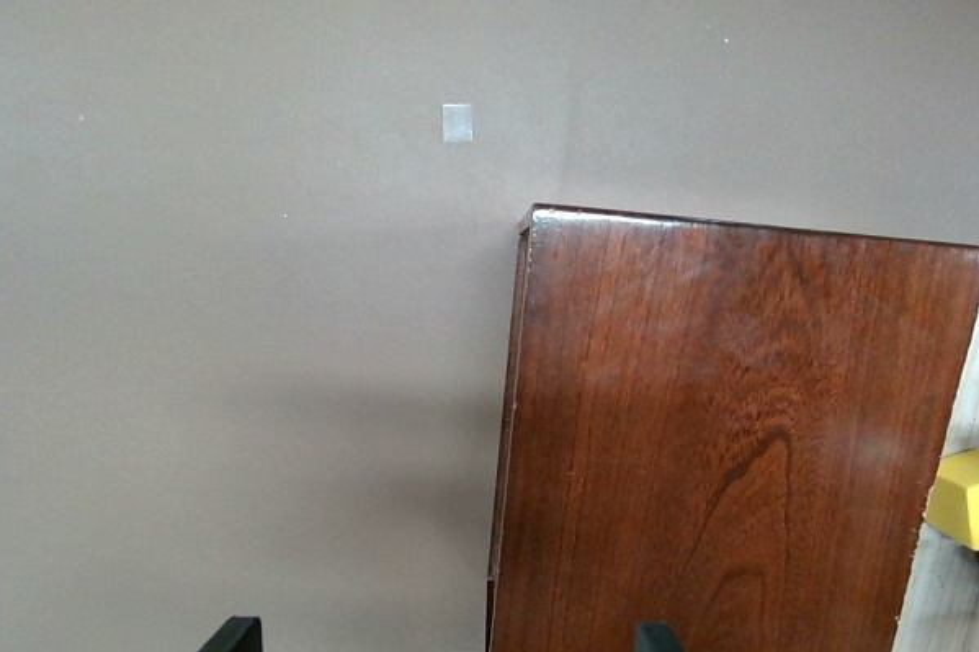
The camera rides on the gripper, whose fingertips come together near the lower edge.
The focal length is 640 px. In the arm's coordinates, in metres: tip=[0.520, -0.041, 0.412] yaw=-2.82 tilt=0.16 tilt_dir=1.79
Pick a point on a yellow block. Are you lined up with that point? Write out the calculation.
Yellow block: at (968, 497)
Going straight down, the gripper lands at: (483, 353)
Gap right in the picture: about 0.330 m
Gap up in the picture: about -0.075 m
Picture right, in the arm's axes = (cos(yaw), sin(yaw)) = (cos(-2.82), sin(-2.82)) = (-0.949, -0.316)
Picture up, in the arm's axes = (-sin(yaw), cos(yaw)) = (0.316, -0.949)
Move = gap right * picture right + gap up * picture up = 0.330 * (-0.949, -0.316) + (-0.075) * (0.316, -0.949) = (-0.337, -0.033) m
Goal = tip + move = (0.520, -0.041) + (-0.337, -0.033) = (0.183, -0.074) m
Length of the move = sqrt((-0.337)^2 + (-0.033)^2) = 0.339 m
Lined up (within 0.02 m)? 0.339 >= 0.02, so no
